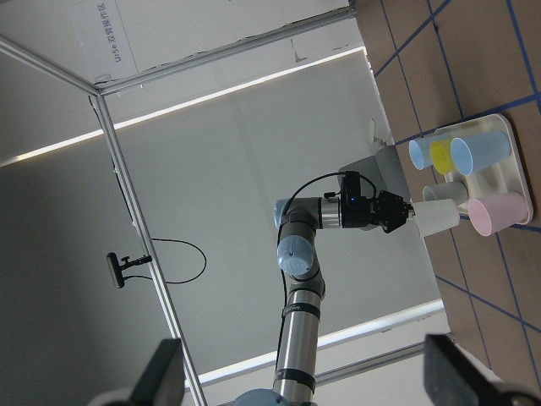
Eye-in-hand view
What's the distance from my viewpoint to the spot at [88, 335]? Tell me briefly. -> Estimated at 257 centimeters.
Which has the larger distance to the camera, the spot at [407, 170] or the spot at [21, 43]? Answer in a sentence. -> My answer is the spot at [407, 170].
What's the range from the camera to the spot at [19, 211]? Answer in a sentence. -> I'd say 256 centimeters.
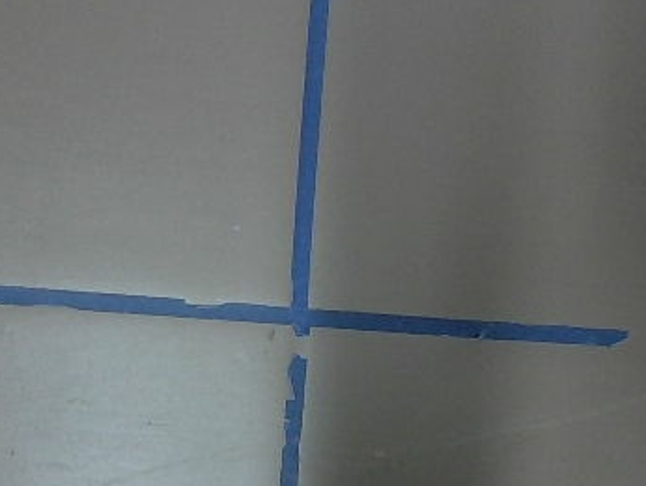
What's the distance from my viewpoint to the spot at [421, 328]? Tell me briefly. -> Estimated at 48 centimeters.
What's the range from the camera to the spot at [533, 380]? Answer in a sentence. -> I'd say 48 centimeters.
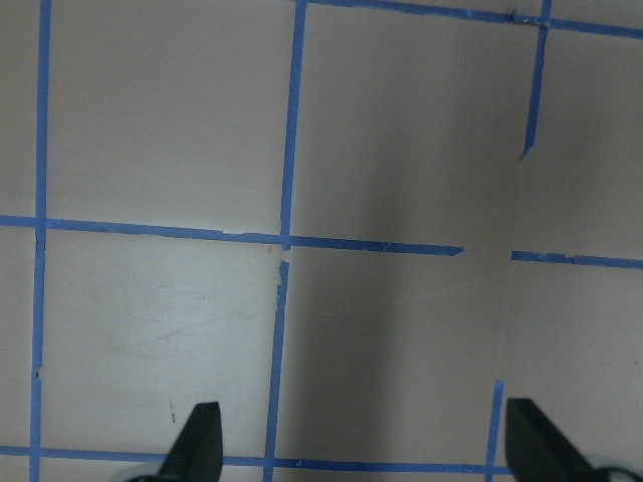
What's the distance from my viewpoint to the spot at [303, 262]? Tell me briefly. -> Estimated at 48 centimeters.
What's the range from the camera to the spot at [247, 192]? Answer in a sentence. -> I'd say 47 centimeters.
